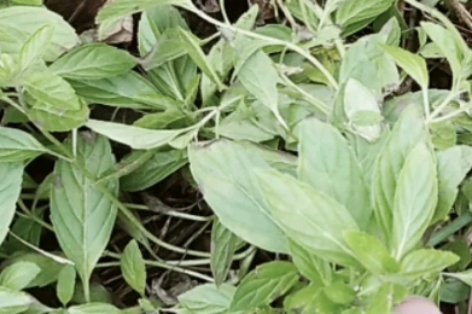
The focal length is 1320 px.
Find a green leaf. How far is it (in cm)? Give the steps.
Position in the image: (85, 202)
Opposite edges: (86, 291), (89, 133)
Size in the image = √((89 − 86)² + (291 − 133)²) = 158 px
Physical size ≈ 5.9 cm
Distance = focal length × physical size ÷ size in the image = 1320 × 5.9 ÷ 158 = 49.3 cm
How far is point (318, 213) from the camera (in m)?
0.371
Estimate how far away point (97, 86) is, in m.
0.485
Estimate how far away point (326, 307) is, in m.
0.392
